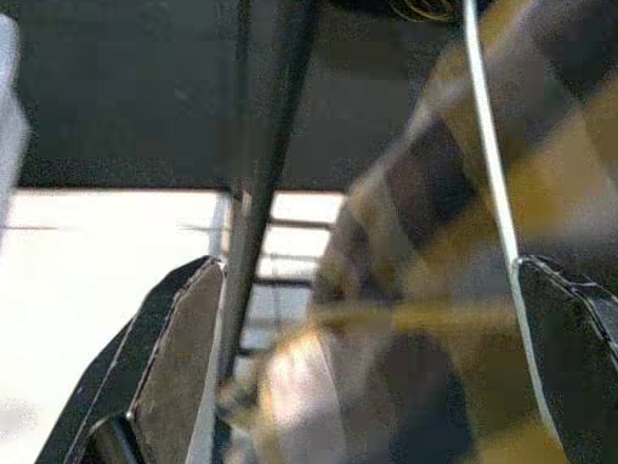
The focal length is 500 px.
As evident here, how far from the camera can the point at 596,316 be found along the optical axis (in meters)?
0.08

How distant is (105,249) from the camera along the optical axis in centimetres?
85.3

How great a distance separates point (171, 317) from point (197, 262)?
2.7 cm

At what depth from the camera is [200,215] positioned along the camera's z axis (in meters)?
0.91

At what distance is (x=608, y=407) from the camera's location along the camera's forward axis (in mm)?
74

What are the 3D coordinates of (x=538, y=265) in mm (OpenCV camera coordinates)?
(47, 7, 101)

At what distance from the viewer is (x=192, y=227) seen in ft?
2.93

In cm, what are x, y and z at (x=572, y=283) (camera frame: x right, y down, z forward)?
(4.8, 0.9, 8.8)

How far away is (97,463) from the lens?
2.61 inches

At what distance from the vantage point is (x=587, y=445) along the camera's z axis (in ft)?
0.26

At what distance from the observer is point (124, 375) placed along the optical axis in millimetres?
73

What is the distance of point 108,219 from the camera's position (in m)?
0.88

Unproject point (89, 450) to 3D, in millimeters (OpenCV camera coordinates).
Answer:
(-28, 28, 65)
